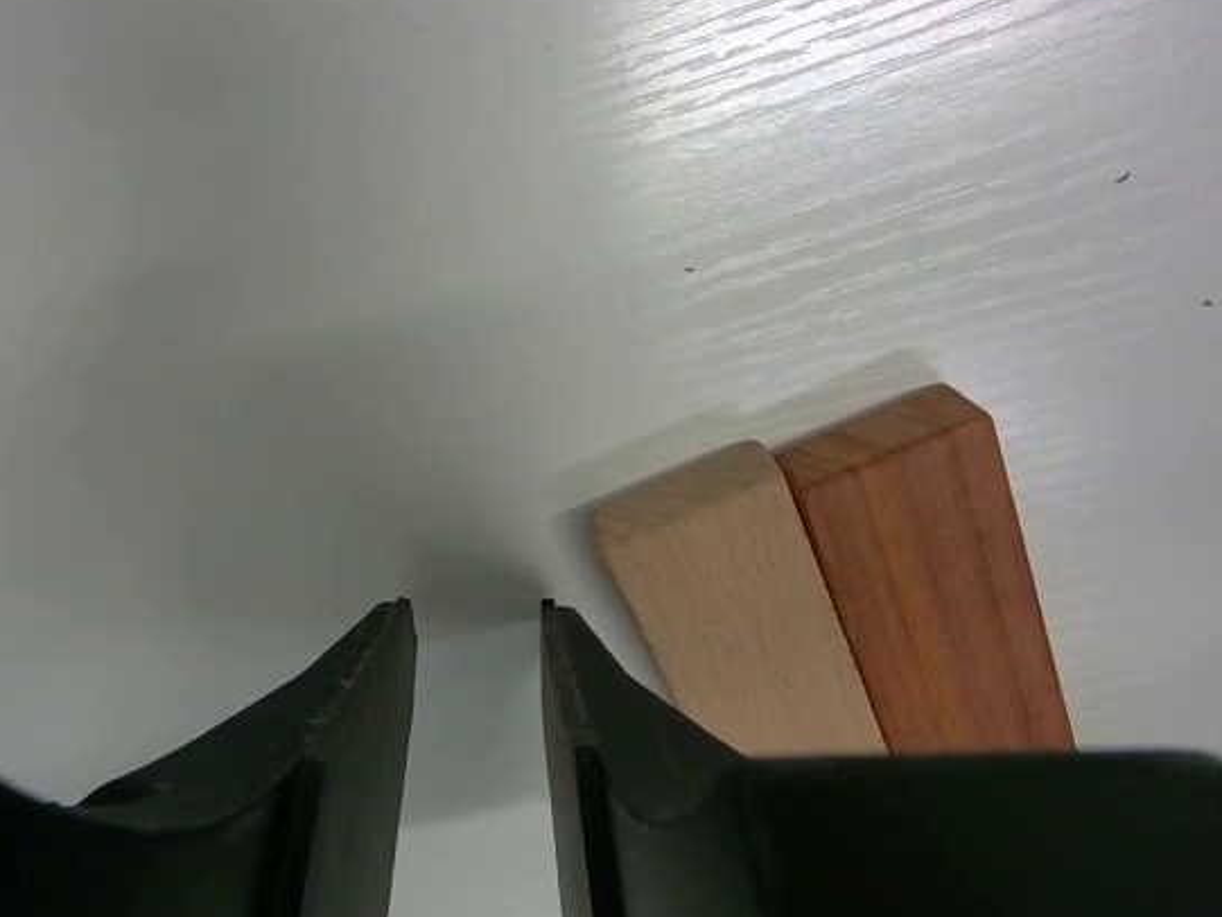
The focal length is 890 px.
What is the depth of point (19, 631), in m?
0.158
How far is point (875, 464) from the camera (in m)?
0.129
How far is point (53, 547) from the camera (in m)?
0.151
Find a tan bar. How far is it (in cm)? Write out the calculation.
Pixel: (728, 613)
Edge pixels: (653, 657), (828, 590)
Span in pixels = √((828 - 653)² + (657 - 590)²) = 187 px
Actual span ≈ 2.9 cm
Depth = focal length × actual span / span in pixels = 890 × 2.9 / 187 = 13.8 cm
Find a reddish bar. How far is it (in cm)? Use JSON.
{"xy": [920, 565], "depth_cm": 13.6}
